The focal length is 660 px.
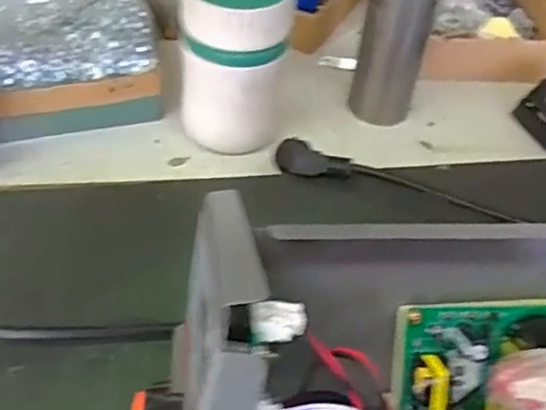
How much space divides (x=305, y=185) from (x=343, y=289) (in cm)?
27.2

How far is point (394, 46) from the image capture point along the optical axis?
616 mm

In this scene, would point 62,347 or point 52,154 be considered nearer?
point 62,347

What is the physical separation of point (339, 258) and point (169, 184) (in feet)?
0.897

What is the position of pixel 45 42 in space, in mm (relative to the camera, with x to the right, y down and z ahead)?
(-210, -150, 602)

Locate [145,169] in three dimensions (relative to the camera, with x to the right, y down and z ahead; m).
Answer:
(-0.117, -0.033, 0.605)

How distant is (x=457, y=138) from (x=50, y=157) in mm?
399

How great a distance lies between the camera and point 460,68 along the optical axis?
727 millimetres

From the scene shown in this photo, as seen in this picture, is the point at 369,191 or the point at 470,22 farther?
the point at 470,22

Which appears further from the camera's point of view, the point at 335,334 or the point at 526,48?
the point at 526,48

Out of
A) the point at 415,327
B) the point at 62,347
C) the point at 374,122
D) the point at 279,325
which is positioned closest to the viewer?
the point at 279,325

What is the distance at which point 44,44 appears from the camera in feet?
1.960

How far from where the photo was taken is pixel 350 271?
0.300 metres

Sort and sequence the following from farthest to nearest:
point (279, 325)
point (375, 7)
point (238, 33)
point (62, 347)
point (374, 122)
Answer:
point (374, 122)
point (375, 7)
point (238, 33)
point (62, 347)
point (279, 325)

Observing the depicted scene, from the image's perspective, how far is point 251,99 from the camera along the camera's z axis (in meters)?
0.582

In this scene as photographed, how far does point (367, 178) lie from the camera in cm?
56.9

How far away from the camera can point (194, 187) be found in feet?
1.798

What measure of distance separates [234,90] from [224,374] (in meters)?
0.404

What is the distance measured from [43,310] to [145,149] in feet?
0.715

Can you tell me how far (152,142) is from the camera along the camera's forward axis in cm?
63.5

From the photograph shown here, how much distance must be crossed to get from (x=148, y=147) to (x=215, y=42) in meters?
0.151

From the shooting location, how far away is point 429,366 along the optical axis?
11.09 inches

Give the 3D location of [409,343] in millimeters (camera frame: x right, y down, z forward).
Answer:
(60, 60, 288)
